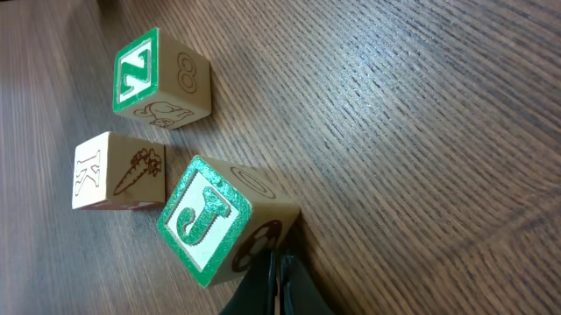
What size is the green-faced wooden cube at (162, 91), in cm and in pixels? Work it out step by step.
Real span ≈ 4.2 cm
Edge pixels: (162, 31), (162, 126)
Apparent span = 126 − 31 = 95 px
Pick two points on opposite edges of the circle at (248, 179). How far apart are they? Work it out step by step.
Real span ≈ 1.8 cm
Edge pixels: (230, 167), (275, 197)
Apparent span = √((275 − 230)² + (197 − 167)²) = 54 px
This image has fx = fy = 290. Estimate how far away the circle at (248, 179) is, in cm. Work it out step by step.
Depth = focal length × real span / apparent span = 290 × 1.8 / 54 = 9.7 cm
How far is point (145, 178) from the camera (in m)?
0.131
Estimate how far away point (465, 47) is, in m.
0.084
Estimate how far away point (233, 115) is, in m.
0.126
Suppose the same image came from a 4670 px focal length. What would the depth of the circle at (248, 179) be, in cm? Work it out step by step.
Depth = focal length × real span / apparent span = 4670 × 1.8 / 54 = 155.7 cm
